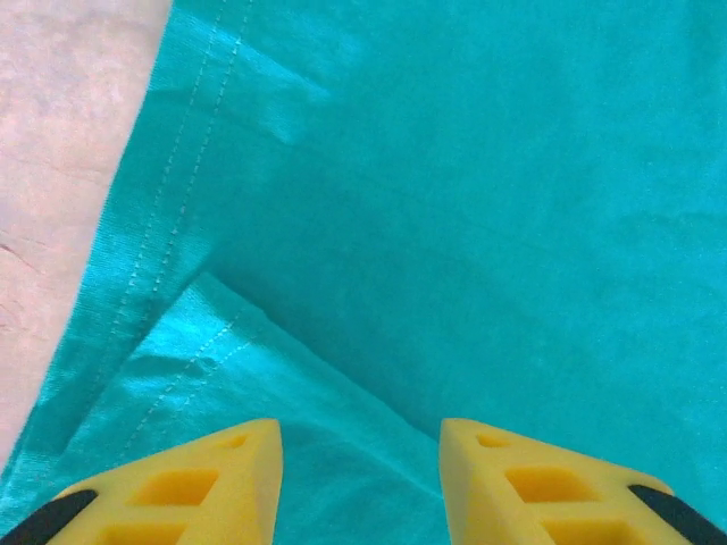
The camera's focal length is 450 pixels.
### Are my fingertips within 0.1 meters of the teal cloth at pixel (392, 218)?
Yes

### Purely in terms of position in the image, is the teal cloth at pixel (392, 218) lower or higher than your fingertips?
Higher

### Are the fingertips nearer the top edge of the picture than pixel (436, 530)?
Yes

